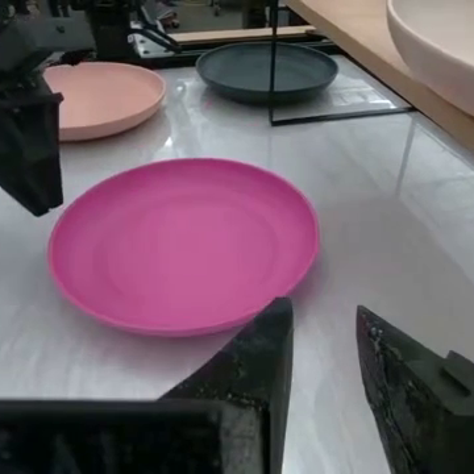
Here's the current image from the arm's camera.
<question>Could you work out how far sideways the hand needs to shift to line up with the magenta plate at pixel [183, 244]? Answer in cm. Count right as positive.</question>
<answer>-8.5</answer>
<question>If the gripper moves 38 centimetres in the direction it points, is it still short of the magenta plate, or not? (Y/N)</question>
<answer>N</answer>
